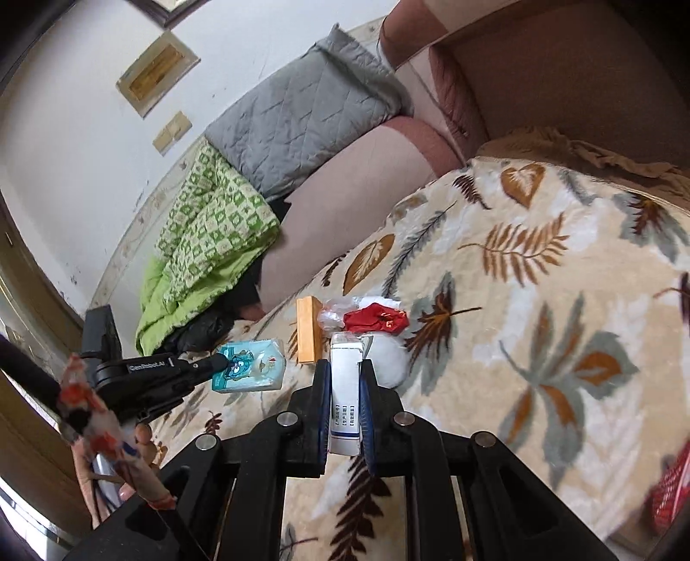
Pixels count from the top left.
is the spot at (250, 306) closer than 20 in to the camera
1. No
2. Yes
1

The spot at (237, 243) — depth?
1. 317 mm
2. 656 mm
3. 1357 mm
2

